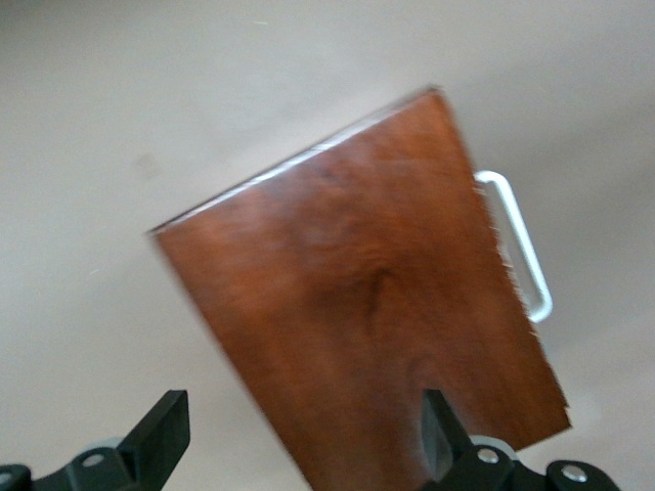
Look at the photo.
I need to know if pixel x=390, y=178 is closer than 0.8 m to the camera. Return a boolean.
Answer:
True
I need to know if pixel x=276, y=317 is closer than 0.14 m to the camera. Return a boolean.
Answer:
False
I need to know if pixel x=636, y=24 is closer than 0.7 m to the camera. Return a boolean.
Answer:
True
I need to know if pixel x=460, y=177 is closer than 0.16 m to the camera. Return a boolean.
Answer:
False
